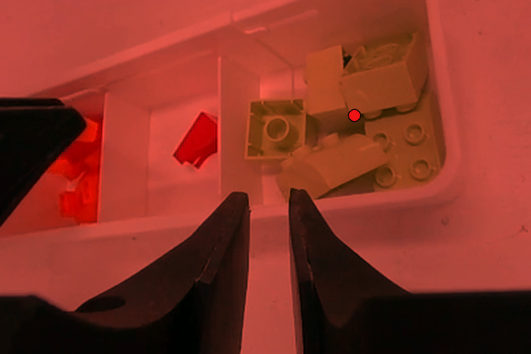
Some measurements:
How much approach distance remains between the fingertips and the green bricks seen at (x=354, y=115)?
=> 0.078 m.
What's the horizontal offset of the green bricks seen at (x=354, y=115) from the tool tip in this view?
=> Right by 0.036 m.
